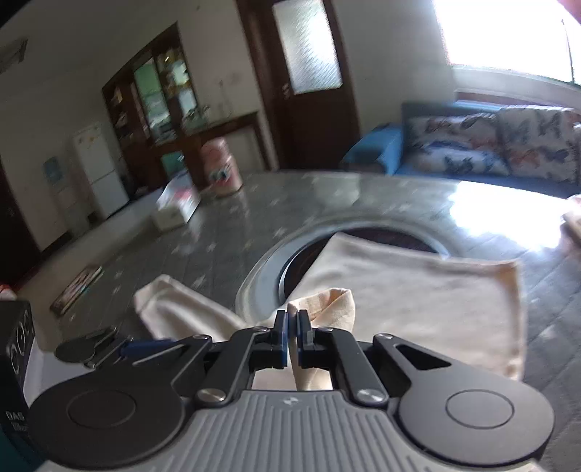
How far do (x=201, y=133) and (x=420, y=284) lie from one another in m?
1.965

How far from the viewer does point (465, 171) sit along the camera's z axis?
1222mm

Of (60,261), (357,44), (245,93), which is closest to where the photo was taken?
(357,44)

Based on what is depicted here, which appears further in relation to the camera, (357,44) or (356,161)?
(357,44)

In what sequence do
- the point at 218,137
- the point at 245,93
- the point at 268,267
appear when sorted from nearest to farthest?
the point at 268,267
the point at 218,137
the point at 245,93

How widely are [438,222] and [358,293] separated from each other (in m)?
0.208

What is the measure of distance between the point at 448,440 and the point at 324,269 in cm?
32.2

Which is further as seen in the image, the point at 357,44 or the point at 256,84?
the point at 256,84

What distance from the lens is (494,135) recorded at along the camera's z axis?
120.4cm

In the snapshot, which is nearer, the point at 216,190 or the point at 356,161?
the point at 216,190

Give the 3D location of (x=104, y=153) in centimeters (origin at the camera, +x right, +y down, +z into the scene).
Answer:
(-277.7, -145.7, 312.0)

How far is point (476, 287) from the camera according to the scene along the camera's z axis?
0.869 ft

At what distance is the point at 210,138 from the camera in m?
1.898

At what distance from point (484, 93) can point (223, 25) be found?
2.303 m

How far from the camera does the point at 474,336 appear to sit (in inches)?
8.51

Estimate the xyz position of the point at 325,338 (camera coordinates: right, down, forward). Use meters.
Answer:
(0.013, 0.033, 0.097)

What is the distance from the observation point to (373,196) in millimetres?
521

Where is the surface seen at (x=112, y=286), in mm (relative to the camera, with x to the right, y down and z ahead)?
(-360, 71, 458)

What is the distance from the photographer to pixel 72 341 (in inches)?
7.40

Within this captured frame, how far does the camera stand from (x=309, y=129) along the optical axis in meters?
2.270

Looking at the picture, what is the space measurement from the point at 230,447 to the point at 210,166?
70.5cm

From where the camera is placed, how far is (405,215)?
17.24 inches

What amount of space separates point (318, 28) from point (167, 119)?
9.874 ft
